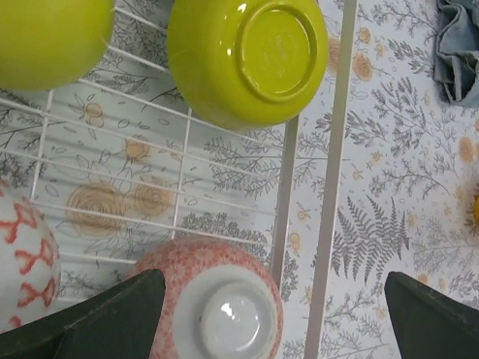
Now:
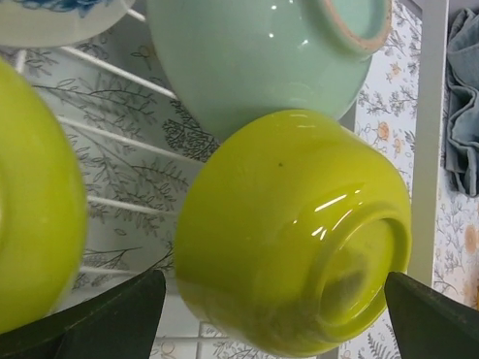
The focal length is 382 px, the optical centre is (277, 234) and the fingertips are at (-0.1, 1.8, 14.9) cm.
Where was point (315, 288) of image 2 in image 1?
[239, 46]
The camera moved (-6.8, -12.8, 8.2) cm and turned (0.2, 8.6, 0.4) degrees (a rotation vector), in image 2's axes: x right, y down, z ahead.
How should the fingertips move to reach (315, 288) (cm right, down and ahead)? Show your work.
Match in image 1: (239, 46)
Lens distortion: small
Without the rotation = (239, 46) rotated by (-0.2, -8.6, -0.4) degrees = (179, 43)
Disparity in y = 43 − 288 = -245 px
Pixels from centre = 43 − 234 = -191 px
Depth = (focal length × move down − pixels from centre × move ahead) / disparity = (382 × (-12.8) − (-191) × 8.2) / (-245) = (-4889.6 − (-1566.2)) / (-245) = -3323.4 / (-245) = 13.6 cm
Right of the camera = (x − centre x) × depth / focal length = (315 − 277) × 13.6 / 382 = 1.4 cm
Down from the camera = (y − centre y) × depth / focal length = (288 − 234) × 13.6 / 382 = 1.9 cm
From the fingertips = (right, down, depth) − fingertips = (1.4, 1.9, 13.6) − (-0.1, 1.8, 14.9) = (1.5, 0.1, -1.3) cm
Between the fingers? yes
